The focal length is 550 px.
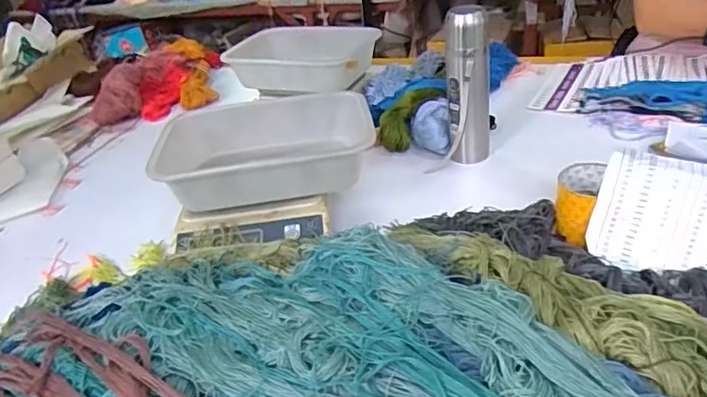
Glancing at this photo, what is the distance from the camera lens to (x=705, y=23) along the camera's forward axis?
0.997 meters

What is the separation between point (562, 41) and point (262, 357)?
6.772 ft

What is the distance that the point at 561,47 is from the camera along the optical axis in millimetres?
2194

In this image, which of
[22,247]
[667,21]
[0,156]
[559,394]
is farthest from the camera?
[667,21]

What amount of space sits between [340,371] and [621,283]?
30.7 cm

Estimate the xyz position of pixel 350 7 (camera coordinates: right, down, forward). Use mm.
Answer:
(-14, -821, 2372)

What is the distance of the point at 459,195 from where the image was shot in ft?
2.668

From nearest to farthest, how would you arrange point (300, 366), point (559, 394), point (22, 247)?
1. point (559, 394)
2. point (300, 366)
3. point (22, 247)

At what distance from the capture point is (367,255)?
51.1 cm

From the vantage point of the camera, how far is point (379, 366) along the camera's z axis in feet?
1.425

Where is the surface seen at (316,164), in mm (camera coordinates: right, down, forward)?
(-45, -41, 665)

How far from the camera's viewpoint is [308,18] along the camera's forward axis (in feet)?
8.039

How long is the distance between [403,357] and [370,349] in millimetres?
28

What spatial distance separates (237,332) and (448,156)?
0.487 m

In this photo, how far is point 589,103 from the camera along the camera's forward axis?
986 millimetres

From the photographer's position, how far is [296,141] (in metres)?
0.816

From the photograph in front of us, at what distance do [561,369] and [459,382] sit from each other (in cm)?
7.6

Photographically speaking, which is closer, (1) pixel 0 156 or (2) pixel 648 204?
(2) pixel 648 204

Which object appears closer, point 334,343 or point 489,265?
point 334,343

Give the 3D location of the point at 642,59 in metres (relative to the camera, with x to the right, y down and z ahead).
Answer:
(0.589, -0.283, 1.123)

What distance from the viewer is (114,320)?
496 mm

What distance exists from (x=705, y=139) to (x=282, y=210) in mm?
622

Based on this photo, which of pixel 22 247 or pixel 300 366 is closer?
pixel 300 366
